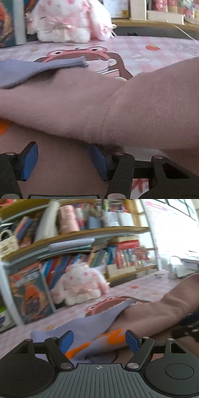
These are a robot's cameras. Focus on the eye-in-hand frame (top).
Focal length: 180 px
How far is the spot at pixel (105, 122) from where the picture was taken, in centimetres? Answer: Approximately 13.5 cm.
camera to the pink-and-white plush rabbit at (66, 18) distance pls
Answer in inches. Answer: Approximately 17.2 in.
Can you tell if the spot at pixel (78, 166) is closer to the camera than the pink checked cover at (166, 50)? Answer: Yes.
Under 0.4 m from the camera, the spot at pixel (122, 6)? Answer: No.
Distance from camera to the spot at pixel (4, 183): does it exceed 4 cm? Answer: Yes.
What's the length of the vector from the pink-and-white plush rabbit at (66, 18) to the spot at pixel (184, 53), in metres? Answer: Approximately 0.313 m.
